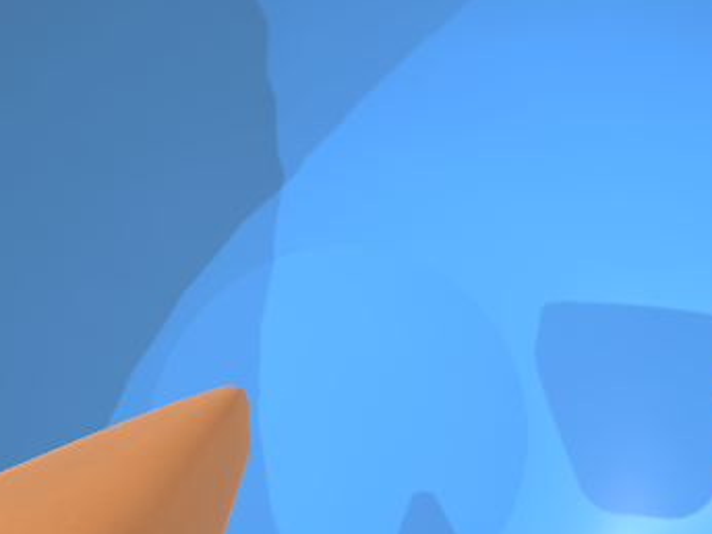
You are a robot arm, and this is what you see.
1. Tell me the distance between the camera and the bowl at pixel column 363, row 220. Round it.
0.20 metres
2. What's the distance from my viewpoint to the point at column 359, row 307? Round it.
0.20 metres
3. From this vantage point, how far off is the point at column 404, row 156? Round it.
0.20 metres
4. Report the depth value at the point at column 441, row 21. Round it.
0.18 metres
5. Please determine how far apart the point at column 303, row 116 and the point at column 671, row 116 are. Round it.
0.07 metres
